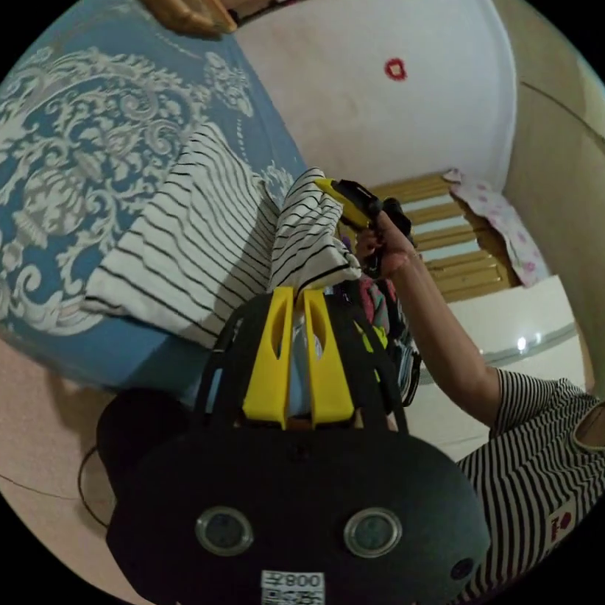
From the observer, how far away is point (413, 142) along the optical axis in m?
2.219

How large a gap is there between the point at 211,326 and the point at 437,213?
323.7 cm

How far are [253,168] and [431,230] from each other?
2.723m

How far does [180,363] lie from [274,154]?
81.6 cm

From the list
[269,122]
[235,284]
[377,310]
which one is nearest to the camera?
[235,284]

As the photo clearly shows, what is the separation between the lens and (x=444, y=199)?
243.8cm

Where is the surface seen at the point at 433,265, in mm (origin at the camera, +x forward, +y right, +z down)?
(2214, 1598, -441)

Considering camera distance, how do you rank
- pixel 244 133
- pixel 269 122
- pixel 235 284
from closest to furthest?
1. pixel 235 284
2. pixel 244 133
3. pixel 269 122

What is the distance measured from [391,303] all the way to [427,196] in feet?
7.039

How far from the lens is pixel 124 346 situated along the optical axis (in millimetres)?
175

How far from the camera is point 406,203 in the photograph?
2.706 metres

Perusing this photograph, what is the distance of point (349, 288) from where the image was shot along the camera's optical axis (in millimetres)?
1178

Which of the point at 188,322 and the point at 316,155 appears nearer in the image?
the point at 188,322

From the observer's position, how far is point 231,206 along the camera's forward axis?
37.8 cm

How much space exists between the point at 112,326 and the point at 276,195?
2.154 feet

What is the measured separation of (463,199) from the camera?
7.307 ft

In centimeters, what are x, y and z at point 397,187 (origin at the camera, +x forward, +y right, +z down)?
(286.8, 156.1, -185.5)

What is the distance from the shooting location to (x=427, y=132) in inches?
79.84

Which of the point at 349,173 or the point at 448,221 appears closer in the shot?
the point at 448,221

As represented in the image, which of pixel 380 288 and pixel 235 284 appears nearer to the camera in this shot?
pixel 235 284

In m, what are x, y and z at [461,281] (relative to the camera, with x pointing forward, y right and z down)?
(1.982, 1.827, -0.228)

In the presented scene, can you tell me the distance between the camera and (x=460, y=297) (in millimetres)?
1910

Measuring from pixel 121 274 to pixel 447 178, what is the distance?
3.894 m
